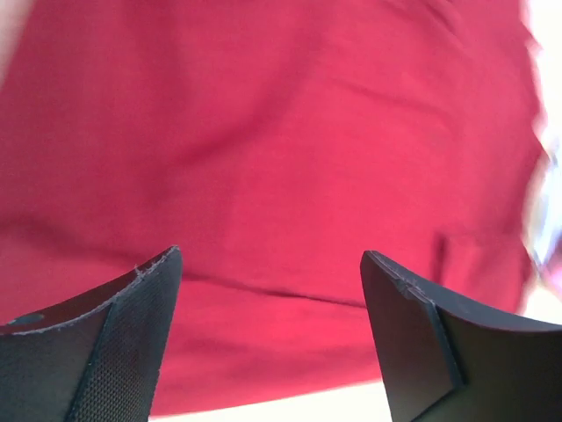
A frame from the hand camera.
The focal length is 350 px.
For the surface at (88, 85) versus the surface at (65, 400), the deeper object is the surface at (88, 85).
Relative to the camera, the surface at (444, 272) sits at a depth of 16.0 inches.
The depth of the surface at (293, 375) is 11.8 inches.
